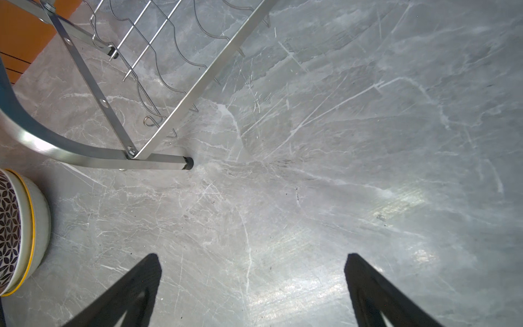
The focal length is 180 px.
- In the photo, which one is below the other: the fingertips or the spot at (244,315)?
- The spot at (244,315) appears below the fingertips in the photo.
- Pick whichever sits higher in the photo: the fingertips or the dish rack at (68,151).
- The dish rack at (68,151) is higher in the photo.
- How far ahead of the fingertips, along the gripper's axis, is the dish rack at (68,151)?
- Approx. 0.054 m.
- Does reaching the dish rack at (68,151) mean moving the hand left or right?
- It's left for the dish rack at (68,151).
